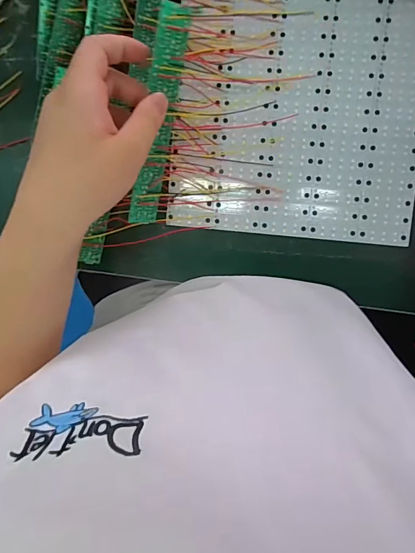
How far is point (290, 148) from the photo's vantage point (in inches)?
14.66

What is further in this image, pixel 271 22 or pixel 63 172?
pixel 271 22

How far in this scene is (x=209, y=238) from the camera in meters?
0.41

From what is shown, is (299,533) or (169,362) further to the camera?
(169,362)

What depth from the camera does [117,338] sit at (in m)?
0.34

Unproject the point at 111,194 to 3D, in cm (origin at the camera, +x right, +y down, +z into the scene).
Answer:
(-7.0, -6.0, 29.4)

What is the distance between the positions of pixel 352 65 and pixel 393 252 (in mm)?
176

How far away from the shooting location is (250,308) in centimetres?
34.2

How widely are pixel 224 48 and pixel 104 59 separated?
0.435 ft

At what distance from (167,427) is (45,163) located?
0.19 meters

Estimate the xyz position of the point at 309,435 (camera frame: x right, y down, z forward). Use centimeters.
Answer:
(5.9, 9.0, 24.9)

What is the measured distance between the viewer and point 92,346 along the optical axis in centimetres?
33.3

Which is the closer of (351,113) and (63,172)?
(63,172)

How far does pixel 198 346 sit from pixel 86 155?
159 millimetres

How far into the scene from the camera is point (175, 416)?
25.3 cm

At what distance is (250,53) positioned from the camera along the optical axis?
1.168ft

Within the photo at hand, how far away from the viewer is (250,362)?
11.64 inches

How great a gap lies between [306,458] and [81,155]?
0.764 feet

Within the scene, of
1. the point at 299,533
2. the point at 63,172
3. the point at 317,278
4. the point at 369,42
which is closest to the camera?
the point at 299,533

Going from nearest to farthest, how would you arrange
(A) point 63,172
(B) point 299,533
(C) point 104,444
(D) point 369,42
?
(B) point 299,533
(C) point 104,444
(A) point 63,172
(D) point 369,42

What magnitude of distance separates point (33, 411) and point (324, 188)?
294mm

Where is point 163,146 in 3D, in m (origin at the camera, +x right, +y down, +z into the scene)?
(-0.037, -0.108, 0.330)

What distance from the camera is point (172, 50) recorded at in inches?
11.63
